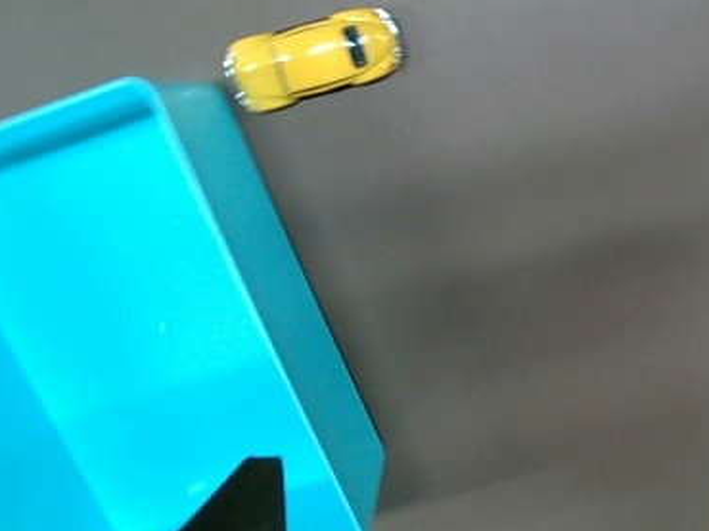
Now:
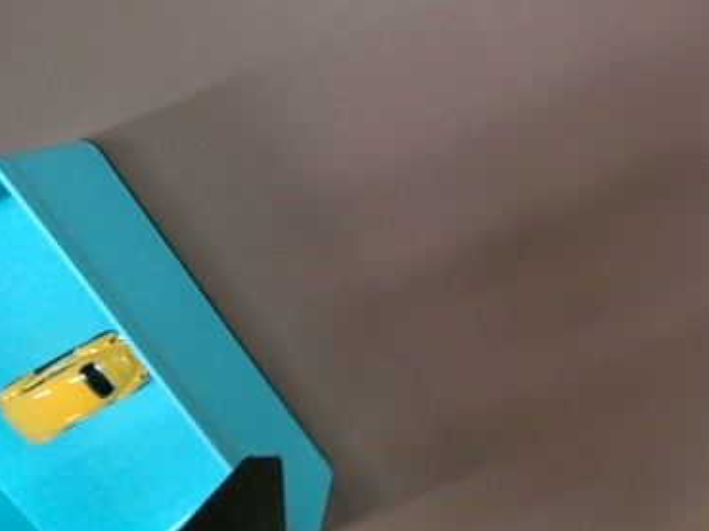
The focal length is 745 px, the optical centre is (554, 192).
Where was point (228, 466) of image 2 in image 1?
[312, 429]
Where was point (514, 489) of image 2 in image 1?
[559, 504]
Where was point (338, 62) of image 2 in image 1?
[478, 51]
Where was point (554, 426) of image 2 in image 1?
[612, 446]
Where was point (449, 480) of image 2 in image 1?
[497, 484]
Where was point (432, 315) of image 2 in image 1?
[515, 314]
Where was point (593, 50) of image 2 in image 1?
out of view
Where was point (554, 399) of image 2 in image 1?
[618, 419]
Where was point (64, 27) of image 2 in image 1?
out of view
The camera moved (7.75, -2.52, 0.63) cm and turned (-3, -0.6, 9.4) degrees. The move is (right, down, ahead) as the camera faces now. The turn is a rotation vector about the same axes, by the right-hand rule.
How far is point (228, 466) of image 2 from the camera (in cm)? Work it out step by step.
In image 1: (312, 429)
Lens distortion: small
Corrected for the turn = (312, 429) rotated by (3, 0.6, -9.4) degrees = (362, 421)
Shift in x = 362 - 228 = 134 px
Pixels from centre = 362 - 554 = -192 px
Depth = (focal length * move right - pixels from centre * move ahead) / shift = (745 * 7.75 - (-192) * 0.63) / 134 = (5773.75 - (-120.96)) / 134 = 5894.71 / 134 = 44.0 cm
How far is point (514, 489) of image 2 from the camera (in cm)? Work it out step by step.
In image 1: (559, 504)
Lens distortion: small
Corrected for the turn = (559, 504) rotated by (3, 0.6, -9.4) degrees = (613, 454)
Shift in x = 613 - 514 = 99 px
Pixels from centre = 613 - 554 = 59 px
Depth = (focal length * move right - pixels from centre * move ahead) / shift = (745 * 7.75 - 59 * 0.63) / 99 = (5773.75 - 37.17) / 99 = 5736.58 / 99 = 57.9 cm
